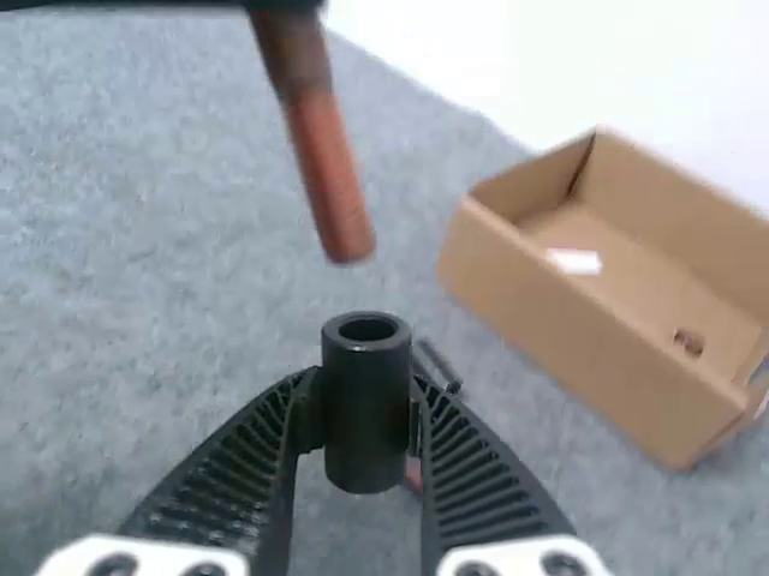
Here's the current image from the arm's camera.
I'm trying to figure out if the dark cylindrical steel sleeve at (x=367, y=345) or the cardboard box is closer to the camera. Which? The dark cylindrical steel sleeve, it seems.
What size is the dark cylindrical steel sleeve at (x=367, y=345) along its longest edge? Around 4.2 cm, longest side.
Find the true width of the dark cylindrical steel sleeve at (x=367, y=345). I'd say 1.8 cm.
How far are the dark cylindrical steel sleeve at (x=367, y=345) and the cardboard box at (x=613, y=267) from each other? Just about 35.6 cm.
